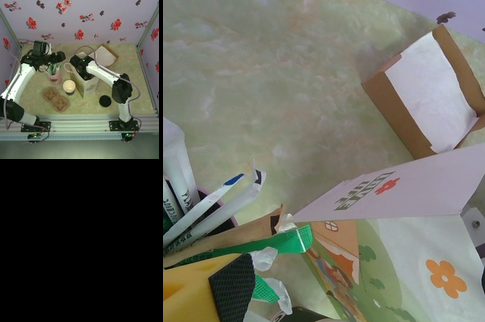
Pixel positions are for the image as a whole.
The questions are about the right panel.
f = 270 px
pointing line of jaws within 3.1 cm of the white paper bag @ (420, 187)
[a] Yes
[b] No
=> b
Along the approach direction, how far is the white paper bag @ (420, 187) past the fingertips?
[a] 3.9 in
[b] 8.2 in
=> a
